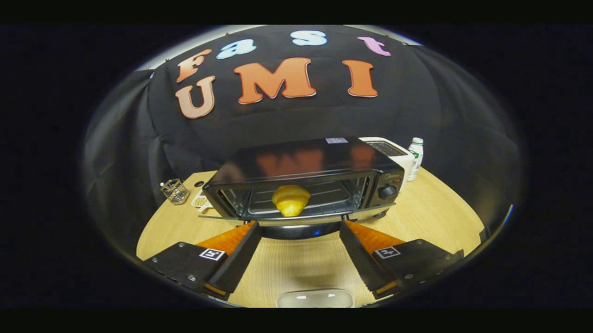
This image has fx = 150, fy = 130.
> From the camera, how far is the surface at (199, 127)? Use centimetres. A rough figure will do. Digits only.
72
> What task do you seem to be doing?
Probably putting food in or taking it out of a toaster oven.
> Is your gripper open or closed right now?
My gripper is open, with a gap between its two fingers.
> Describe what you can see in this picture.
A black toaster oven with a yellow item at its opening sits on a light wooden table in front of my open gripper, with a dark cloth behind it bearing letters that spell "Fast UMI".
